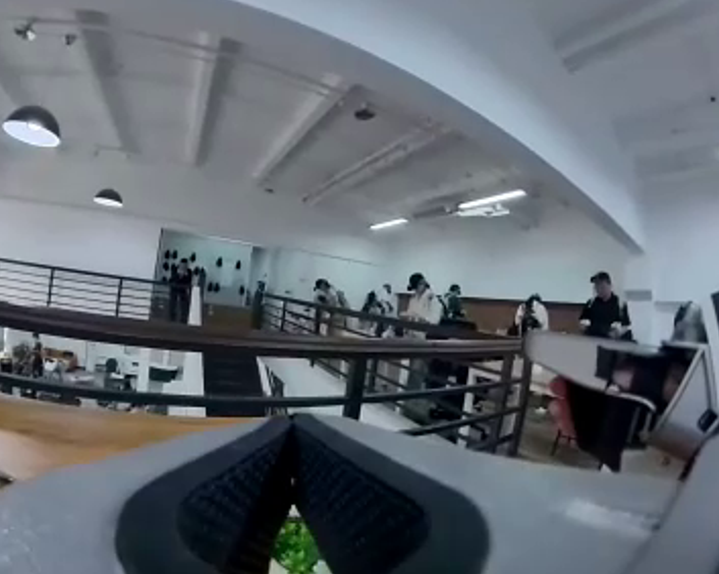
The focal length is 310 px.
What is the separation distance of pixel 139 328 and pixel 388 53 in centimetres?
151.8

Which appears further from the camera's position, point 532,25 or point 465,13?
point 532,25

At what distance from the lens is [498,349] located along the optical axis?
5.708 feet

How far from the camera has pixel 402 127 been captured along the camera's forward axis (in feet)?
13.539

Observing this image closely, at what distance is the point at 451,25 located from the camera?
147.9cm

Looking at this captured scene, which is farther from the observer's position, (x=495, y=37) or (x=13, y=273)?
(x=13, y=273)

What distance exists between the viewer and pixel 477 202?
5166 millimetres

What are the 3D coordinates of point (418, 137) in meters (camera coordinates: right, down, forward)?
(0.912, -2.153, 4.209)

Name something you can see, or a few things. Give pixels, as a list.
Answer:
- flower (298, 548)

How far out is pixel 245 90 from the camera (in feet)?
11.607

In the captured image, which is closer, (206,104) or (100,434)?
(100,434)

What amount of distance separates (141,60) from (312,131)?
2.671 meters

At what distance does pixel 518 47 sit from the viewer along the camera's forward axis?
1879 millimetres

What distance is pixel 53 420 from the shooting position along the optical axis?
47.0 centimetres

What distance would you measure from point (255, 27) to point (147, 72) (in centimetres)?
341.2

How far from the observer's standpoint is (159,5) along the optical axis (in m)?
0.755

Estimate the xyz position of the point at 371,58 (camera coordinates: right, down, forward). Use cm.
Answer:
(9.1, -101.6, 117.5)

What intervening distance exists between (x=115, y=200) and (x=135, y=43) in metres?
2.978
